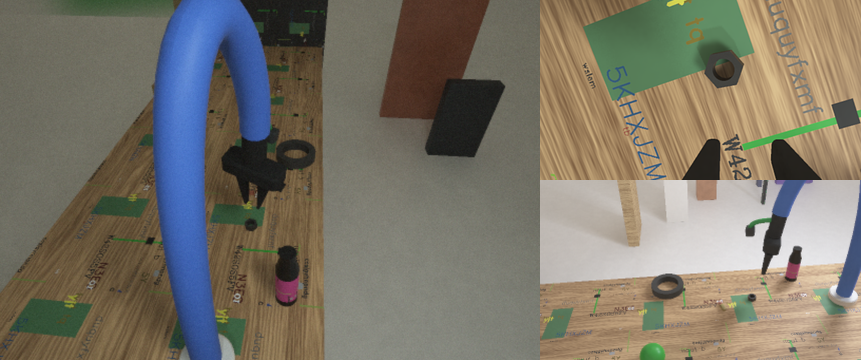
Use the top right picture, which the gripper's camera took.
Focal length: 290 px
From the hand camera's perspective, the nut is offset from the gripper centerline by 1 centimetre up.
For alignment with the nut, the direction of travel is left.
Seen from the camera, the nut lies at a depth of 22 centimetres.
